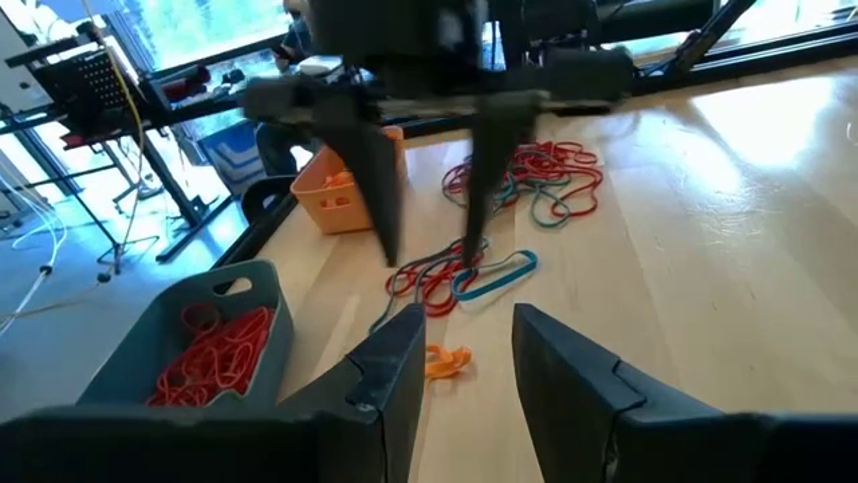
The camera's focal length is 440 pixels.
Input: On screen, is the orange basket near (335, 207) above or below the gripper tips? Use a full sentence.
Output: In the image, the orange basket near (335, 207) is above the gripper tips.
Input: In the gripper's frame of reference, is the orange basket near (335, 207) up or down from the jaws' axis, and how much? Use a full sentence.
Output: The TCP, moving up or down in gripper coordinates to center on the orange basket near (335, 207), needs to go 2.4 in down.
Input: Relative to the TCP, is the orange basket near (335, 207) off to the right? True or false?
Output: false
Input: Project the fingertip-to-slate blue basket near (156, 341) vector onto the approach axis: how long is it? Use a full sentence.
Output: The gripper's remaining advance to be level with the slate blue basket near (156, 341) is 7.2 in.
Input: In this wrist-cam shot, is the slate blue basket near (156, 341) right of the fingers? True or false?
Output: false
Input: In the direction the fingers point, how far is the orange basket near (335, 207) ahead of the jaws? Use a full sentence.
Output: The along-axis distance from the fingertips to the orange basket near (335, 207) works out to 13.4 in.
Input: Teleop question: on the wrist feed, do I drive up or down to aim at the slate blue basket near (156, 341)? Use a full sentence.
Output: To point right at the slate blue basket near (156, 341), the image-frame shift for the gripper is down.
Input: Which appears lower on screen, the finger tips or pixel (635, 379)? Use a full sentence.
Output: Pixel (635, 379) is lower in the image.
